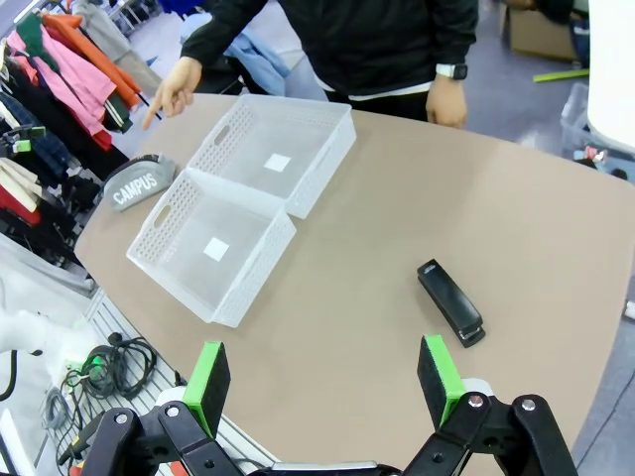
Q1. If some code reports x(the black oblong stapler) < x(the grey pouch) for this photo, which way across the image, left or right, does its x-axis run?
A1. Left.

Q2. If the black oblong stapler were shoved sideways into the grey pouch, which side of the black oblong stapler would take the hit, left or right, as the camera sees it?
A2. Left.

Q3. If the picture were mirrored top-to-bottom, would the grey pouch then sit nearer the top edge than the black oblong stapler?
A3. No.

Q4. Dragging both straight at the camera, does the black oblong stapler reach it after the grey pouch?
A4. No.

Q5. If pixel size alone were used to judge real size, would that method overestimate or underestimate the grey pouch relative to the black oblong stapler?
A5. Underestimate.

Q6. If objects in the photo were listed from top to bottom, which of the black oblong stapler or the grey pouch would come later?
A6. The black oblong stapler.

